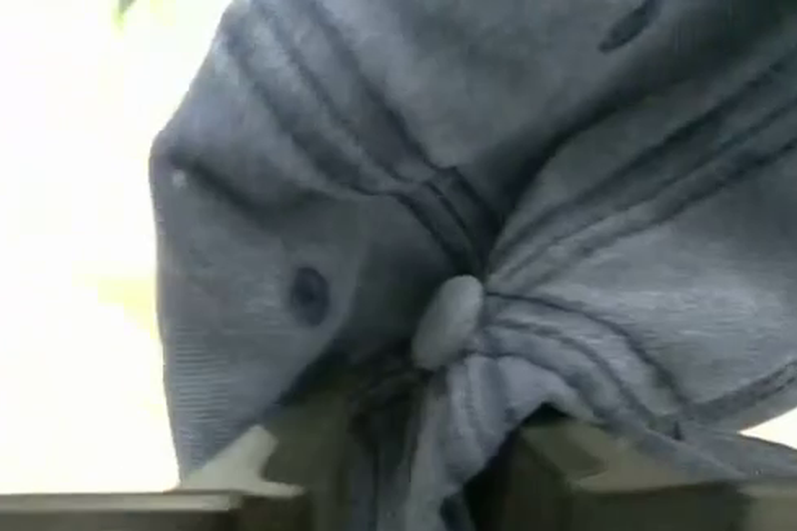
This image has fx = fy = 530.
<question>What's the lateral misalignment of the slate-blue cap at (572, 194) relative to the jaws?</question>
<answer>Right 1.1in</answer>
